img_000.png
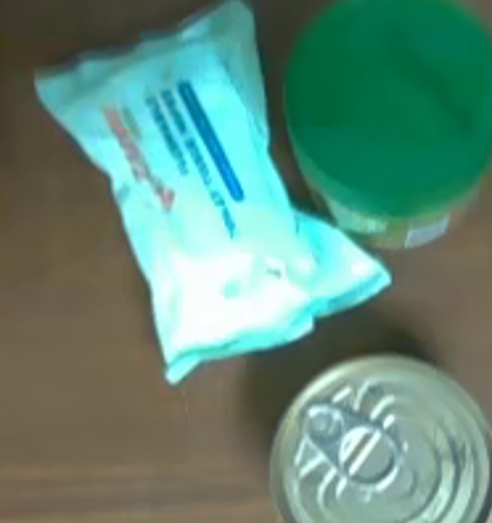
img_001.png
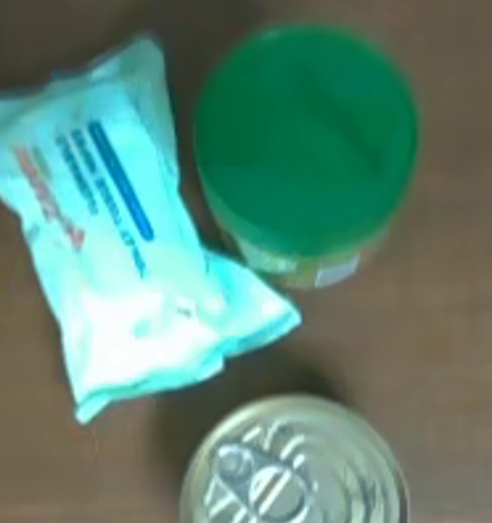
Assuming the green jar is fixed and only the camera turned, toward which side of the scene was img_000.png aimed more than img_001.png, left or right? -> left
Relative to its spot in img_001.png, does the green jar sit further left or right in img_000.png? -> right
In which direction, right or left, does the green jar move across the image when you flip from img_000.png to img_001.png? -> left
